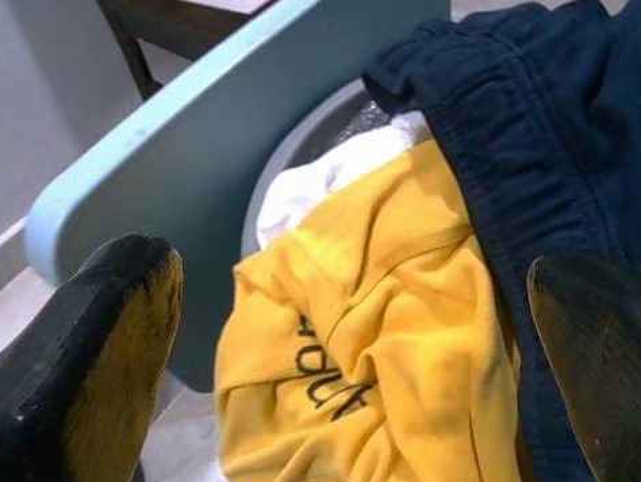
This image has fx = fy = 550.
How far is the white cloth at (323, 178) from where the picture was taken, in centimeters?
29.5 centimetres.
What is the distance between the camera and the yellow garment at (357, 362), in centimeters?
22.4 centimetres.
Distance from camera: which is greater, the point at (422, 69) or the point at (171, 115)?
The point at (171, 115).
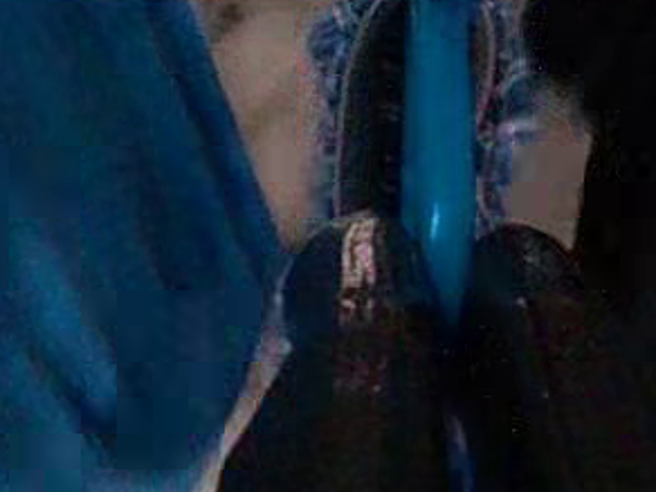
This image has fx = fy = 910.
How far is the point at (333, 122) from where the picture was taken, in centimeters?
14.4 centimetres.
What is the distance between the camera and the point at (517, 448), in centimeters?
6.7 centimetres.
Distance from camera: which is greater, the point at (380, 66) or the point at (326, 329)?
The point at (380, 66).
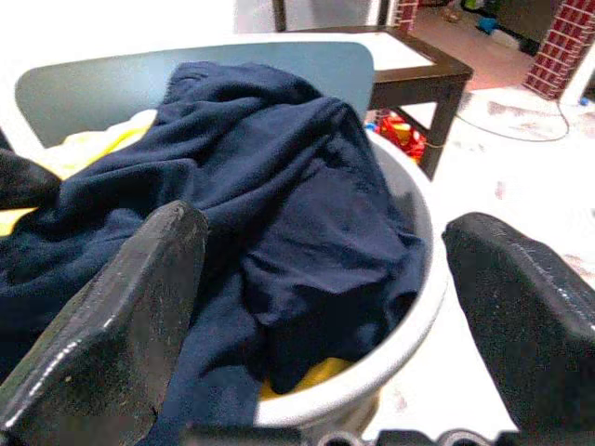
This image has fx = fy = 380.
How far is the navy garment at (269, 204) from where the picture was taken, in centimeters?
21.1 centimetres.
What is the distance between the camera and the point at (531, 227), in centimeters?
108.5 centimetres.
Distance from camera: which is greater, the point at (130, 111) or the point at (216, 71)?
The point at (130, 111).
